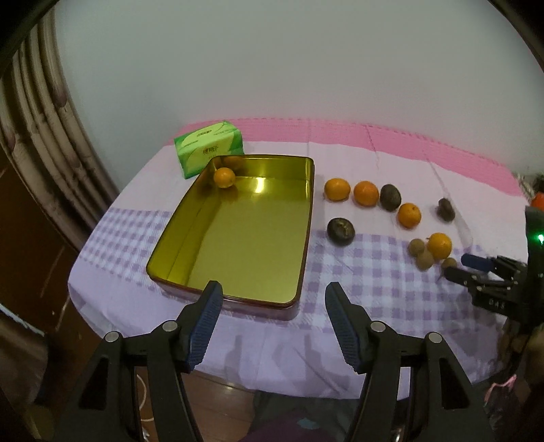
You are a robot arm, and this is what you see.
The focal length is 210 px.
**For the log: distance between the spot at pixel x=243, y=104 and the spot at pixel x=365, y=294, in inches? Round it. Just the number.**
23

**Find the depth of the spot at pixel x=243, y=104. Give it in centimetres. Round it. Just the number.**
53

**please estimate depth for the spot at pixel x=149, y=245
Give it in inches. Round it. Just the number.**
11

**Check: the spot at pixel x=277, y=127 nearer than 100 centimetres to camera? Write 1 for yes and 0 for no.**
1

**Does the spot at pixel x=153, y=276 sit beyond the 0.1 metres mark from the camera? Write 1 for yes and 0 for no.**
1

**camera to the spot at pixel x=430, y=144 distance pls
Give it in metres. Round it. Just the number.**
0.43

